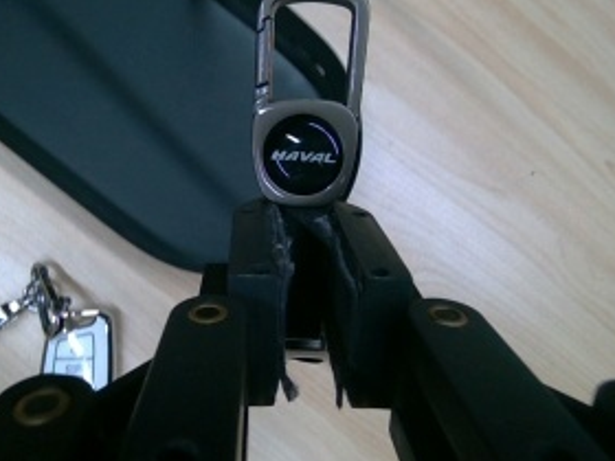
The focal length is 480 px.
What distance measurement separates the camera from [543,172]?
32.2cm

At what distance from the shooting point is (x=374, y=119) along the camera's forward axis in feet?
0.987

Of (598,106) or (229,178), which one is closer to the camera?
(229,178)

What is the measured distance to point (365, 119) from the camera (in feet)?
0.983

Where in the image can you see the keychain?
(306, 126)

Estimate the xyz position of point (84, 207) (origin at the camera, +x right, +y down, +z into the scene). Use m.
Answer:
(-0.128, -0.013, 0.262)

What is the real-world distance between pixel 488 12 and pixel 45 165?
29.3 centimetres

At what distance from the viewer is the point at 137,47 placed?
0.270 meters

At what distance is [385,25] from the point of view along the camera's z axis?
1.000 feet

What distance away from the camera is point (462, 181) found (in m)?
0.311

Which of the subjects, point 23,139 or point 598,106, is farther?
point 598,106

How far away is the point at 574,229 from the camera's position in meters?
0.324

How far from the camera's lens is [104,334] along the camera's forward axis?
0.816ft

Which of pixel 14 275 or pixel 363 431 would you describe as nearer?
pixel 14 275

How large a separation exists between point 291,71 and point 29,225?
0.177m

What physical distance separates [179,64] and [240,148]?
0.061 m

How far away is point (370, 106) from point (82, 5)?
0.598 ft

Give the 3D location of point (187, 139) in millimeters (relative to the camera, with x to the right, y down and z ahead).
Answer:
(-71, -54, 274)
